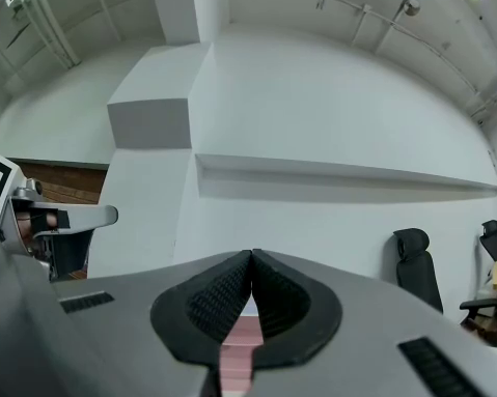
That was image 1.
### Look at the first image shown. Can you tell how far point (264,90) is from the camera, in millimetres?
759

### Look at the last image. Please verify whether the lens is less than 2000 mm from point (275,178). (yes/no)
Yes.

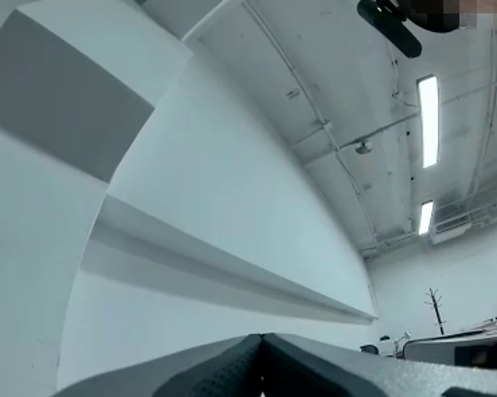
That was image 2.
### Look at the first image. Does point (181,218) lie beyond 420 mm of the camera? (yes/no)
Yes.

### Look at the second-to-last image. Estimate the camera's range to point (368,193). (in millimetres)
797

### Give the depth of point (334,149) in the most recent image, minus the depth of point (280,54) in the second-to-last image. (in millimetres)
1384

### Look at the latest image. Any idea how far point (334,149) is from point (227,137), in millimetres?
1611

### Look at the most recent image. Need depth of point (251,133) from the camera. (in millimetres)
1498

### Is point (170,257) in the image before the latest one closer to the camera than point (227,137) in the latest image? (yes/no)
Yes.

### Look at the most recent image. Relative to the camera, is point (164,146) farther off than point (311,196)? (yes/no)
No.

